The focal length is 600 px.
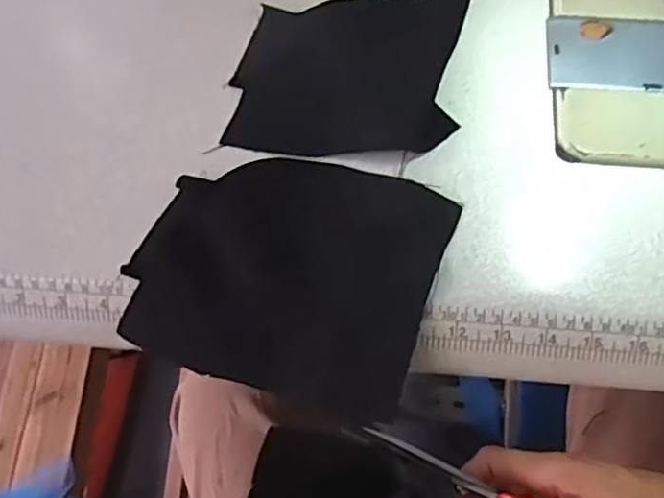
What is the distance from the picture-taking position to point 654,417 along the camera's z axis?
437mm

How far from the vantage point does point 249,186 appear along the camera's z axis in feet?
1.228

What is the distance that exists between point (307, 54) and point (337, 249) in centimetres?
14.0

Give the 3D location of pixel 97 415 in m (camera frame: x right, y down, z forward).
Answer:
(-0.251, 0.182, 0.676)

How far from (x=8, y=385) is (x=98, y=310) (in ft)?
1.308

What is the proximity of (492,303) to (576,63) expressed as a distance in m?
0.184

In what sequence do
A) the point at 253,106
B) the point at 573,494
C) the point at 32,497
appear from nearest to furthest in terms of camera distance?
1. the point at 573,494
2. the point at 253,106
3. the point at 32,497

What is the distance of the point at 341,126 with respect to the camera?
39.1 centimetres

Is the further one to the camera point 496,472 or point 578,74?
point 578,74

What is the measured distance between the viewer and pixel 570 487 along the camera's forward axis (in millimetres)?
317

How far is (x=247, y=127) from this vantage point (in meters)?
0.402

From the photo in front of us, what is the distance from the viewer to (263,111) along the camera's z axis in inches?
15.91

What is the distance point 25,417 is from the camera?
0.670 meters

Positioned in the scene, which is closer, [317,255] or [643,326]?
[643,326]

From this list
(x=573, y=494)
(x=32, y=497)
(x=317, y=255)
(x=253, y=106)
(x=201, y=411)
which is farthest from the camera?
(x=32, y=497)

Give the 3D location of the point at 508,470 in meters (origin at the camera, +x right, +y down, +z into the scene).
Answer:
(0.105, 0.131, 0.340)

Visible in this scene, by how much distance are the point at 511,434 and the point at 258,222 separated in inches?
28.99

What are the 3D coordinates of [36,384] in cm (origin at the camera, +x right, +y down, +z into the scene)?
(-31.5, 14.8, 68.3)

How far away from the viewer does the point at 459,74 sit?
0.407 metres

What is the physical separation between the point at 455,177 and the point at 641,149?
0.390 feet

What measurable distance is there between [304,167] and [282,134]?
2.8cm

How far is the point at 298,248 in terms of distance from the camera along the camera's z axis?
1.213ft

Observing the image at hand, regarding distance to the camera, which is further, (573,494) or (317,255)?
(317,255)
